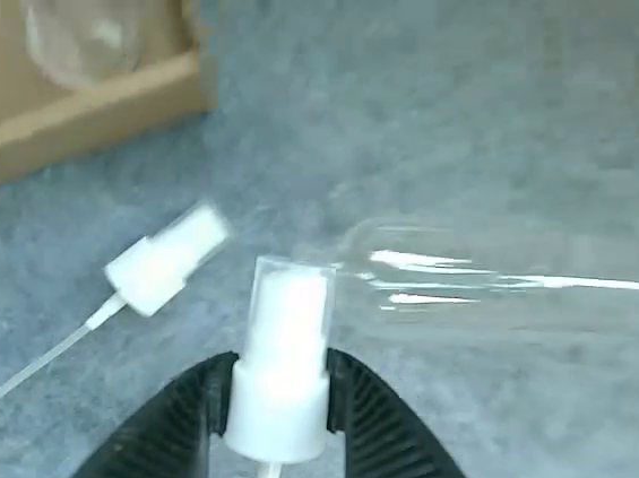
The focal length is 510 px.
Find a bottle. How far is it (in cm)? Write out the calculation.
Position in the image: (490, 276)
Edges: (474, 225), (474, 329)
Size in the image = 329 - 225 = 104 px
Physical size: about 3.8 cm
Depth = focal length * physical size / size in the image = 510 * 3.8 / 104 = 18.6 cm
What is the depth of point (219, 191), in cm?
18.1
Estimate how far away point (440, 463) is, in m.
0.088
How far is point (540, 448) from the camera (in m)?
0.189
